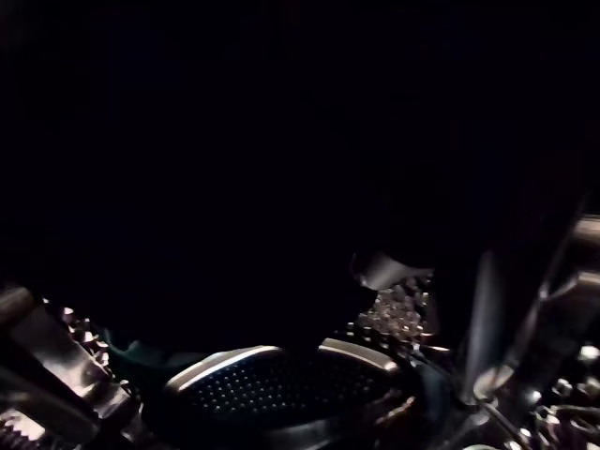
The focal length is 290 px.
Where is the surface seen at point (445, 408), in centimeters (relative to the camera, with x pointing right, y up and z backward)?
(5.7, -6.8, -12.0)

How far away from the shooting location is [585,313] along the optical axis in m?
0.08

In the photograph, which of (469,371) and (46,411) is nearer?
(469,371)

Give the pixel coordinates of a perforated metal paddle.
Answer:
[281, 384]

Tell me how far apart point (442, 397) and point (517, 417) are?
2.6cm

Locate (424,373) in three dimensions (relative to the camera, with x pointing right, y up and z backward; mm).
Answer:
(53, -59, -131)

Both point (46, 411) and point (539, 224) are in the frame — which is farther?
point (46, 411)

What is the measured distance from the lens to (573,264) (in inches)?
2.90

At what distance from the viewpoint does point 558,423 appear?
9.8 cm

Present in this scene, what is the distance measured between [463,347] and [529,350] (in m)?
0.03

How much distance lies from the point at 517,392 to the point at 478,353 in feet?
0.14

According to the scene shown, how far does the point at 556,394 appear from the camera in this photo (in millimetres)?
95

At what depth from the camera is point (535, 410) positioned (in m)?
0.10

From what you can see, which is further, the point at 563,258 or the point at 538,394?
the point at 538,394

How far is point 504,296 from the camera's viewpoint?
0.234ft

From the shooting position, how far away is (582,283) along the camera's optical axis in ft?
0.26

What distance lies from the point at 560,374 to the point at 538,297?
0.04m

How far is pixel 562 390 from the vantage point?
9.4 centimetres
